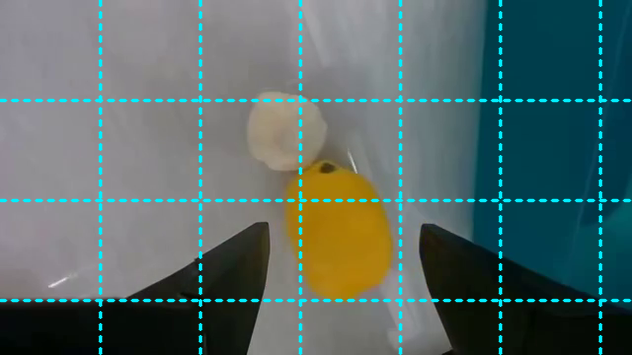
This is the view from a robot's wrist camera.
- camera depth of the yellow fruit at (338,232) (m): 0.121
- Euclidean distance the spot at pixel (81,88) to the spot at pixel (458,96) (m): 0.165
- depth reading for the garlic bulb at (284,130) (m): 0.123
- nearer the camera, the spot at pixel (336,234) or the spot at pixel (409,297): spot at pixel (336,234)
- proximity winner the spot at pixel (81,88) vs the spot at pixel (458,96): spot at pixel (81,88)
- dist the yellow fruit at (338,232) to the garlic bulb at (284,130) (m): 0.044
